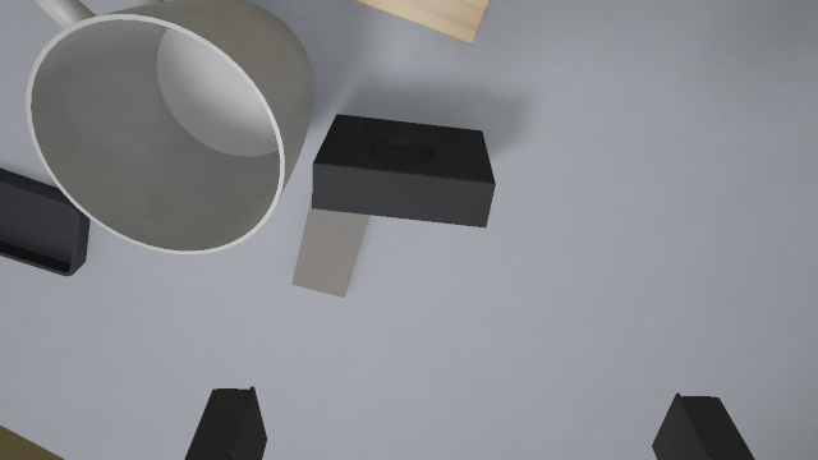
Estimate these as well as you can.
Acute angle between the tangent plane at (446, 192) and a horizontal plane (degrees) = 0
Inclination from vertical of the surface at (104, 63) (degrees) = 4
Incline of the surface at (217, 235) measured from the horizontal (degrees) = 89
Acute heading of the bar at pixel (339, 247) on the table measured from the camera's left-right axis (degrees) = 73
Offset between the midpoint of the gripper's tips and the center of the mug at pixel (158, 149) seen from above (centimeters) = 10.5
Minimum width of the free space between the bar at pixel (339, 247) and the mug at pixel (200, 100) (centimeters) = 2.5
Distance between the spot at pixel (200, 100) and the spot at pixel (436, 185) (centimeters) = 12.4
